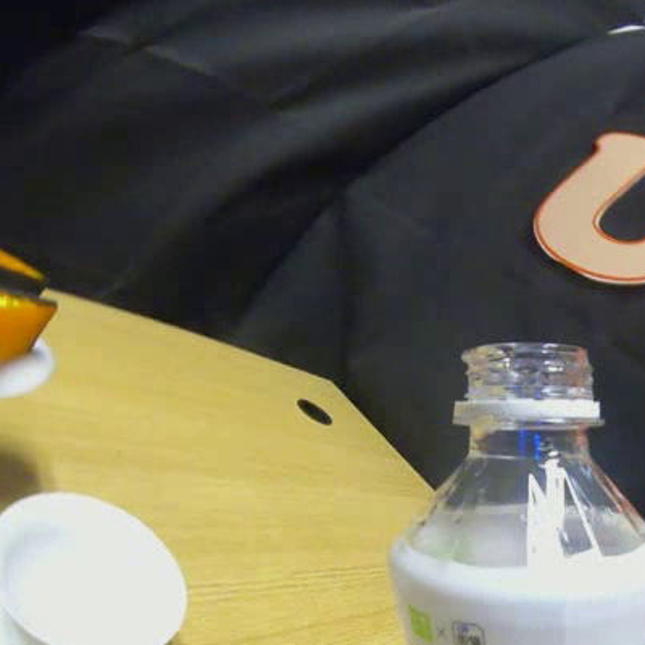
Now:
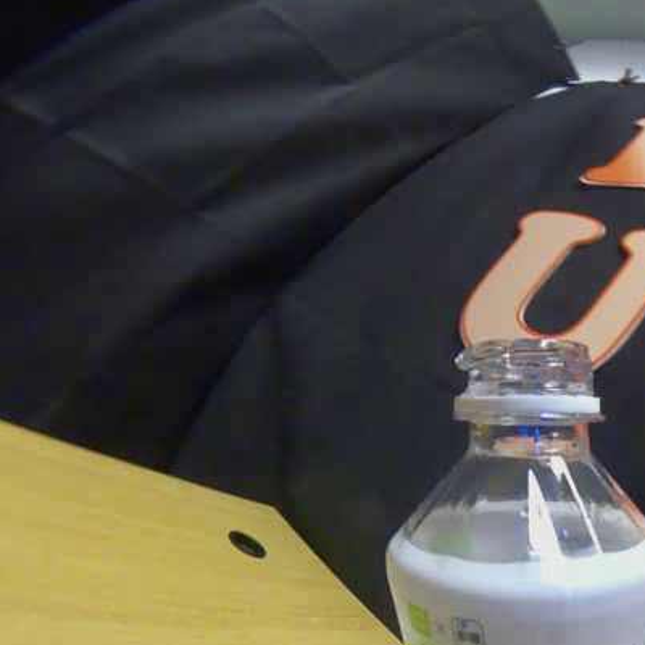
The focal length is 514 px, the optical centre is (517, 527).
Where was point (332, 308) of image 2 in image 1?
[401, 198]
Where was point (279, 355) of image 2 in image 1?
[343, 240]
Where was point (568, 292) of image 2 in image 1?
[644, 207]
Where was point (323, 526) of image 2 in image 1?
[382, 399]
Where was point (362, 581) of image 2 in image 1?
[424, 456]
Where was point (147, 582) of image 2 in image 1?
[232, 450]
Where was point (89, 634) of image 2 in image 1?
[185, 497]
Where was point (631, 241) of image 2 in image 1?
out of view
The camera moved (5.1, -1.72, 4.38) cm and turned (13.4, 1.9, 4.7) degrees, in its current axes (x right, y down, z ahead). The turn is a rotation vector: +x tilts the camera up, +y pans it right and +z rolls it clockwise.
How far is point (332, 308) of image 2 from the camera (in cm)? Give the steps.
Match in image 1: (401, 198)
Lens distortion: too large to triangulate
Depth ≈ 80.4 cm
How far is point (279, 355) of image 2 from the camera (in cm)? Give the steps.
Match in image 1: (343, 240)
Lens distortion: too large to triangulate
Depth ≈ 82.1 cm
